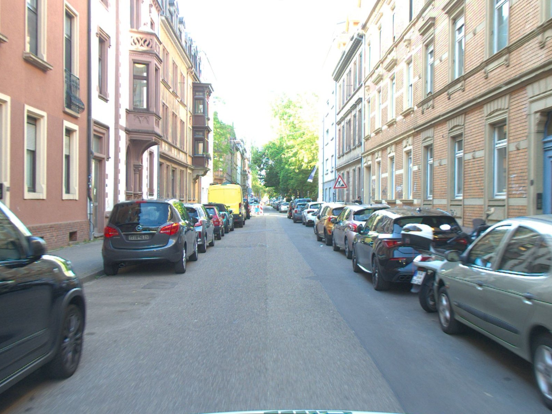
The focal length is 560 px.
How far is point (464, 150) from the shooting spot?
17.1 metres

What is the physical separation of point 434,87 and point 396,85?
19.5 feet

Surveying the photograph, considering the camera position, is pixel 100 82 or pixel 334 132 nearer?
pixel 100 82

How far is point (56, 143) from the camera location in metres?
16.0

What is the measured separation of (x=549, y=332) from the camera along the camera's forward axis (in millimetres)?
4605

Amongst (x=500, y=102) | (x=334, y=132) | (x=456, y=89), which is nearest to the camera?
(x=500, y=102)

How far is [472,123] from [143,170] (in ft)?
52.9

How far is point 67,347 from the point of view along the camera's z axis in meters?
4.68

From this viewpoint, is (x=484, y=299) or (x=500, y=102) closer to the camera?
(x=484, y=299)

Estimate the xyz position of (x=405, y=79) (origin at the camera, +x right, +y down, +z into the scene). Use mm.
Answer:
(5590, -5240, 23937)

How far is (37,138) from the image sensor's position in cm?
1502

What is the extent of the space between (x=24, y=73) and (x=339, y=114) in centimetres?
3354

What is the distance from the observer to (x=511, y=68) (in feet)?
44.8

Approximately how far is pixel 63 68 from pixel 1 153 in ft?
15.0

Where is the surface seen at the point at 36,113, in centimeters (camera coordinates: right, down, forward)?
(-624, -232, 1452)

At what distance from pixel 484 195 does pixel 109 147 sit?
13678 millimetres

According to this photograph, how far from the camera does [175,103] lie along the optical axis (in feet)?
123

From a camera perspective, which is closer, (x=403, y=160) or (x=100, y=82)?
(x=100, y=82)

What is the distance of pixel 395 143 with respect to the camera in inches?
1012

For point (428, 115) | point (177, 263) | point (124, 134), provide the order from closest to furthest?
point (177, 263) → point (428, 115) → point (124, 134)

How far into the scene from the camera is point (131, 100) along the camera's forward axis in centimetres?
2407

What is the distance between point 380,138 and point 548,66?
17.7 meters

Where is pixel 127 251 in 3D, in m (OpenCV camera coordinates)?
(-3.12, 0.89, 11.72)
